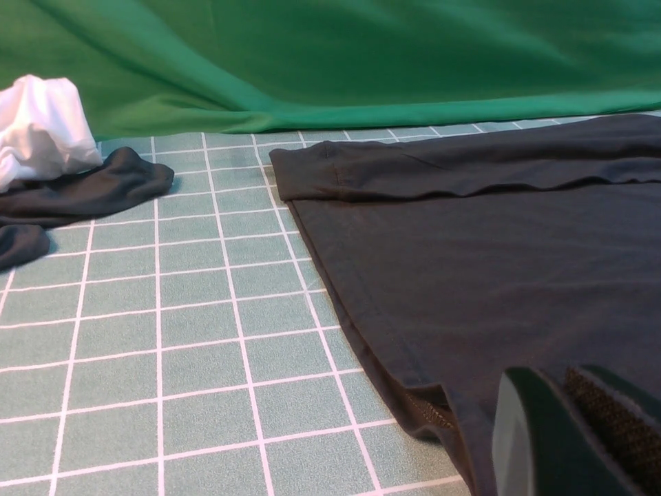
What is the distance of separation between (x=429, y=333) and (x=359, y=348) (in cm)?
4.5

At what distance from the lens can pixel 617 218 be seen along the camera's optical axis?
0.505 m

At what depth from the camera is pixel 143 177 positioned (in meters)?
0.499

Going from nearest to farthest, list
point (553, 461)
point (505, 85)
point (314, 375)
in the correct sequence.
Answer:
point (553, 461), point (314, 375), point (505, 85)

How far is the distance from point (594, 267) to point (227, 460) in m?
0.289

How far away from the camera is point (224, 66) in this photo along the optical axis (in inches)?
23.57

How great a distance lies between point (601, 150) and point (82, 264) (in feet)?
1.519

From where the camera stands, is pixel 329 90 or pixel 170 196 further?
pixel 329 90

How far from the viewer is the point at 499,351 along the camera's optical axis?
0.362 metres

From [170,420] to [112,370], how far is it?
0.173 feet

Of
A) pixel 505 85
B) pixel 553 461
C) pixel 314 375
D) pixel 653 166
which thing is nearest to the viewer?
pixel 553 461

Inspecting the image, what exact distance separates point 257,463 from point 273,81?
41.9 centimetres

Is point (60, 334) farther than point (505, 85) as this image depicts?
No

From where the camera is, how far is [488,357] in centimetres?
35.7

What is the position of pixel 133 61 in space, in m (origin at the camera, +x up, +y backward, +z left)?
(0.173, -0.578, 0.183)

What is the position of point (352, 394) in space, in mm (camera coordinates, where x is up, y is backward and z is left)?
(-78, -332, -12)

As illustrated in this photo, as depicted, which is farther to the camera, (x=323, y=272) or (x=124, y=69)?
(x=124, y=69)

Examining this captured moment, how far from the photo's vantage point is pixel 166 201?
19.94 inches

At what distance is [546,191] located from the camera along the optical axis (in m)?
0.541

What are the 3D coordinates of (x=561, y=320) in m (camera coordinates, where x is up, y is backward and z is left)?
(-0.045, -0.388, -0.142)

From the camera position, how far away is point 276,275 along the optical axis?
0.425 m

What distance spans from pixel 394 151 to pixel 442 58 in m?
0.138

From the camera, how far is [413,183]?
0.539 m
